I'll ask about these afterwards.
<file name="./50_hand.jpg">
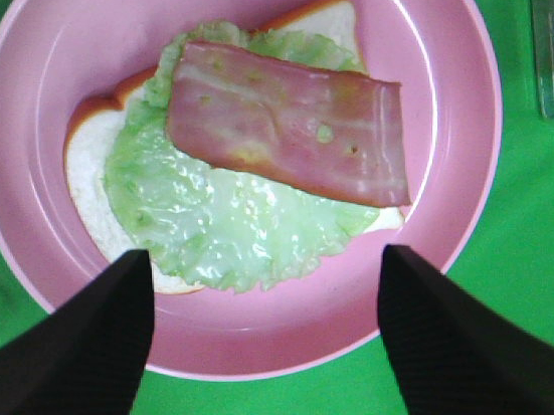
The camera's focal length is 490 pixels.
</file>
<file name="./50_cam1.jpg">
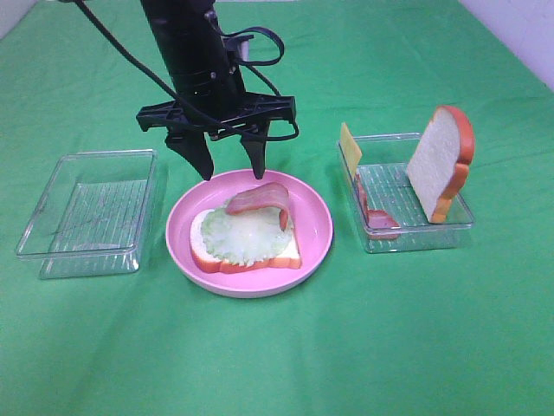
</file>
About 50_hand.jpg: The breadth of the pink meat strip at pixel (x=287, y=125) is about 4 centimetres.
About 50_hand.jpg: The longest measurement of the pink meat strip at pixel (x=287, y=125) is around 9 centimetres.
